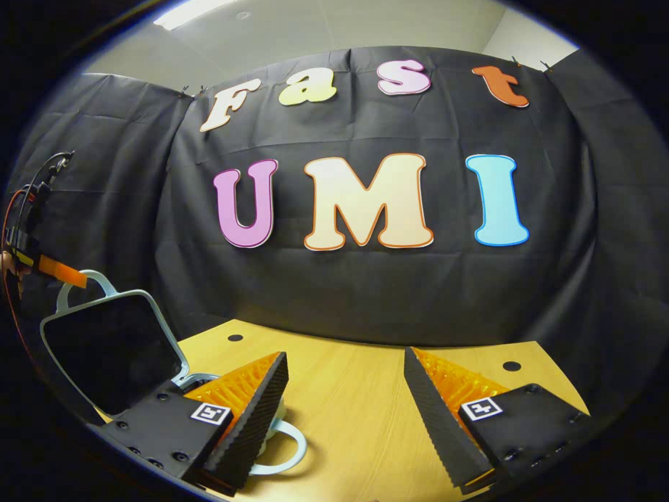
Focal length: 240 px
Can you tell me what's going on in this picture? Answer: A two-fingered gripper with orange and black fingers reaches over a table near a light blue container with its lid open, in front of a dark curtain decorated with colorful letters.
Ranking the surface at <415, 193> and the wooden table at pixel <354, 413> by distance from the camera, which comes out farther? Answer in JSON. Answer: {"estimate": "surface at <415, 193>"}
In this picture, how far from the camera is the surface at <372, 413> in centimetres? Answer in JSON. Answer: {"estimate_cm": 34.4}
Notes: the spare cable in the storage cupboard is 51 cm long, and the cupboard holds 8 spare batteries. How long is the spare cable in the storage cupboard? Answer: 51 cm
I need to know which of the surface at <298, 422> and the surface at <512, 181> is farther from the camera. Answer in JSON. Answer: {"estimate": "surface at <512, 181>"}
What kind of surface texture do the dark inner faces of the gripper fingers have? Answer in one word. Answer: Ridged
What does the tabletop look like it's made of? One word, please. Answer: Wood
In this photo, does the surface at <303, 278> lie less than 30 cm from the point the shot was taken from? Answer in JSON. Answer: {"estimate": false}
